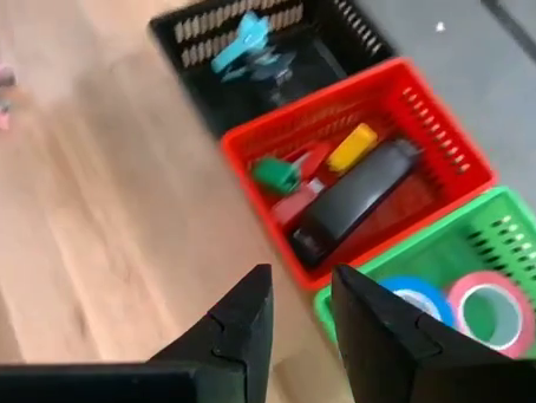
Query: does the tool need to go right to center on the black stapler near 357,200
(a) Yes
(b) No
Result: a
Query: does the tool need to go right to center on the red basket near 440,123
(a) No
(b) Yes
Result: b
Query: does the tool need to go right to center on the pink roll near 490,310
(a) Yes
(b) No
Result: a
Query: Question for the scene: gripper goes 8 inches ahead in its facing direction — is the black stapler near 357,200 still beyond it?
(a) Yes
(b) No
Result: b
